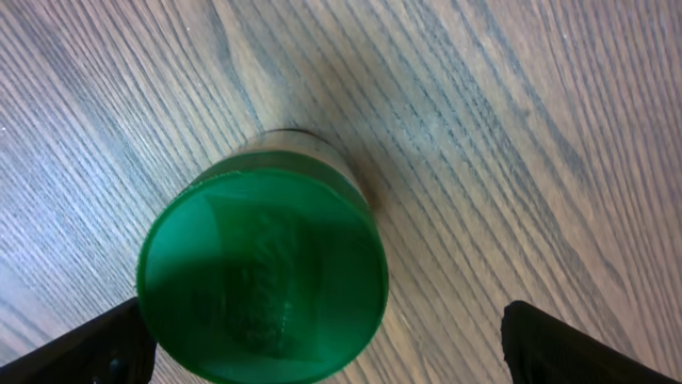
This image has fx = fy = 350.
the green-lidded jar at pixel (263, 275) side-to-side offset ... Left: 1.8 centimeters.
